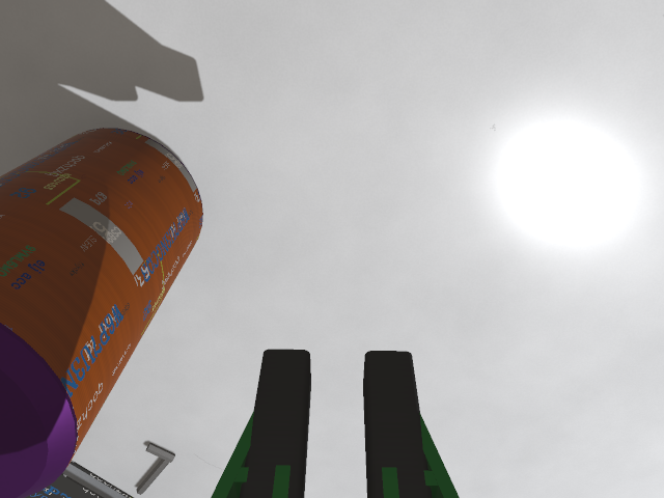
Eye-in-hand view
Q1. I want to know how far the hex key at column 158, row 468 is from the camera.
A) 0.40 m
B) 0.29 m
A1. B) 0.29 m

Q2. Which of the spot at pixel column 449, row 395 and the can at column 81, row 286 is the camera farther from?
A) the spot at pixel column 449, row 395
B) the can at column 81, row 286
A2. A) the spot at pixel column 449, row 395

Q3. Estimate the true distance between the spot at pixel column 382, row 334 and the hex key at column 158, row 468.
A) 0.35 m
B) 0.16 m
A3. B) 0.16 m

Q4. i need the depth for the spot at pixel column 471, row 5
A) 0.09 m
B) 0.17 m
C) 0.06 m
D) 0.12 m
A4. B) 0.17 m

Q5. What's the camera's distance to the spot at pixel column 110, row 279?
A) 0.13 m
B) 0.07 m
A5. A) 0.13 m

